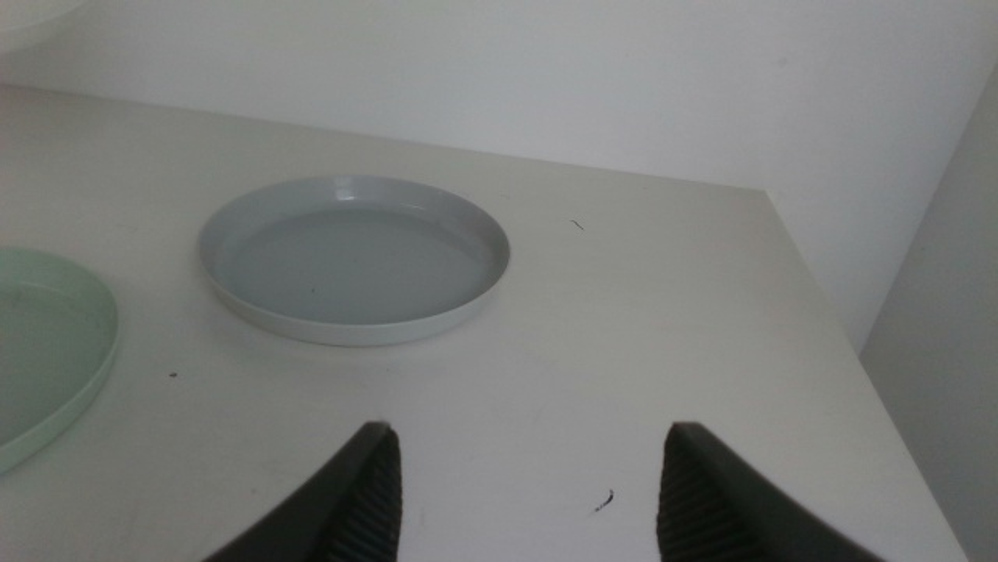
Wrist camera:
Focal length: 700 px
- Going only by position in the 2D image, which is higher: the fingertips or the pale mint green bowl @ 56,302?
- The pale mint green bowl @ 56,302.
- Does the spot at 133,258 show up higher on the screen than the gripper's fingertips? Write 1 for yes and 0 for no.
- 1.
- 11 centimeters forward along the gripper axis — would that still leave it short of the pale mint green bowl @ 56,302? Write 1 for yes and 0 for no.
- 1
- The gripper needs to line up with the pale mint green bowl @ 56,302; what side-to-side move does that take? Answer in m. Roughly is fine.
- 0.24 meters to the left.
